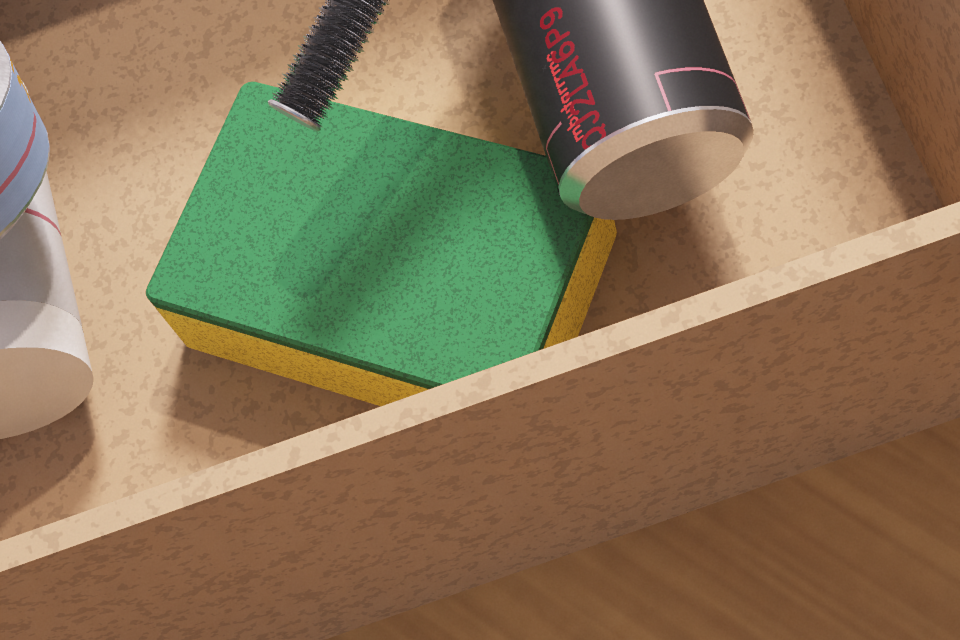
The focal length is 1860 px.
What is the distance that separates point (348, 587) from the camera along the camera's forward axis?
0.48 metres

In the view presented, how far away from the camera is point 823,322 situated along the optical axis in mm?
419

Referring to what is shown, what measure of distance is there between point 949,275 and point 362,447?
0.14m

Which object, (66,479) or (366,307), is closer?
(366,307)

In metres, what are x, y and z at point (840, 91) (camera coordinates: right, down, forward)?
(0.106, -0.067, 0.548)

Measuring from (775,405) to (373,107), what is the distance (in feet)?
0.59

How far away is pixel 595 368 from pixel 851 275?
0.193 feet

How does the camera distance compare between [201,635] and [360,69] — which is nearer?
[201,635]

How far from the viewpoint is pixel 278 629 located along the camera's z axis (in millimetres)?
493

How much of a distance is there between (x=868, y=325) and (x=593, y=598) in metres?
0.12

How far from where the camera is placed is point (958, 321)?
443mm

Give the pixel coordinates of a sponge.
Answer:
(373, 252)

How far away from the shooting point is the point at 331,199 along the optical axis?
52.1 centimetres

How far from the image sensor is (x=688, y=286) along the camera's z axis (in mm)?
532

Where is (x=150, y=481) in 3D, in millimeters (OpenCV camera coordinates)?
(-95, 47, 536)

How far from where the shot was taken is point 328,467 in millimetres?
408

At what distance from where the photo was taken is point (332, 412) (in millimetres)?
535

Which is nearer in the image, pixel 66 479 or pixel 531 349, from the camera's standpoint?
pixel 531 349
